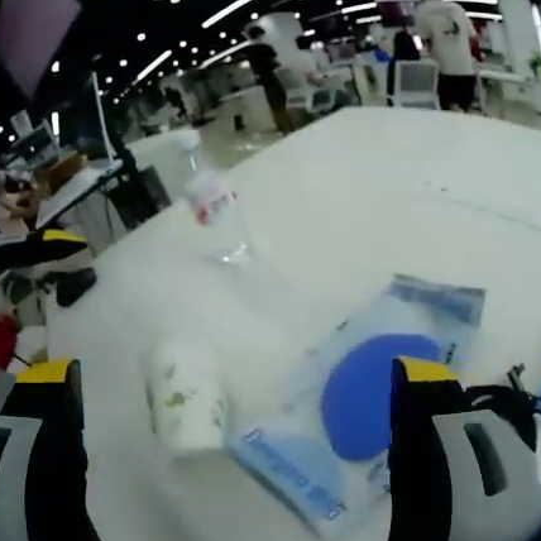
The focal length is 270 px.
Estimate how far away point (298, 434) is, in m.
0.149
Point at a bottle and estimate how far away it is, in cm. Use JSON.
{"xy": [210, 195], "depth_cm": 30.1}
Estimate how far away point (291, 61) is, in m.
2.477
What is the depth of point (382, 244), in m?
0.278
